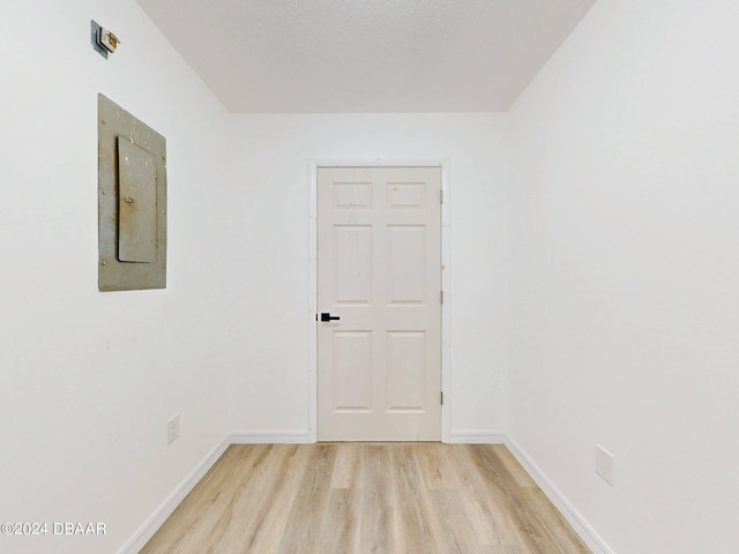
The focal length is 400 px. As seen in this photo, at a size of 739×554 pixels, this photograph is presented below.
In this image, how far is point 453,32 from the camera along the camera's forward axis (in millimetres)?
2006

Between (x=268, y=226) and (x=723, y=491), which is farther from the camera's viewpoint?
(x=268, y=226)

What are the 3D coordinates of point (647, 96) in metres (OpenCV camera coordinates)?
(1.03, -0.67, 1.46)

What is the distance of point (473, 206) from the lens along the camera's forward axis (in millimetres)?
2971

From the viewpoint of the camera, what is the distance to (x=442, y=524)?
6.45 feet

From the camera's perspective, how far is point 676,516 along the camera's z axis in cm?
132

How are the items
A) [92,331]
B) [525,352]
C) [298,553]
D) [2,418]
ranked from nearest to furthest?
[2,418] < [92,331] < [298,553] < [525,352]

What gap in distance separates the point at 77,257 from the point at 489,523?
216 centimetres

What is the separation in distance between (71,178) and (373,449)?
2398 mm

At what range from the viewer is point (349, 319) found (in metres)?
2.99

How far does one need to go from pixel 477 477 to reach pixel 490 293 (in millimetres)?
1250

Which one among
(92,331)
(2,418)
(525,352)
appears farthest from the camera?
(525,352)

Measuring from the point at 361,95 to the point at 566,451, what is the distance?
8.05ft

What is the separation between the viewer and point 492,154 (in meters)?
2.97

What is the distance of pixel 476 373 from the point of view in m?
2.96

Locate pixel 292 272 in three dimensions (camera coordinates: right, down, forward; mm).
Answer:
(-574, -30, 2963)

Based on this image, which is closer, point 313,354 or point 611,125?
point 611,125

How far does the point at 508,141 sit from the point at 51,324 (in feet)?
9.50

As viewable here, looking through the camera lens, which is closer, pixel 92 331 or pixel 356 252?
pixel 92 331

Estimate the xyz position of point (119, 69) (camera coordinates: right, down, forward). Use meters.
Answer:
(-1.05, -0.87, 1.66)

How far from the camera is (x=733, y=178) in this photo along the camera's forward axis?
1123 millimetres

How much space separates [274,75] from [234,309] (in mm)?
1628

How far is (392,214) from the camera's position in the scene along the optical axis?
297 centimetres
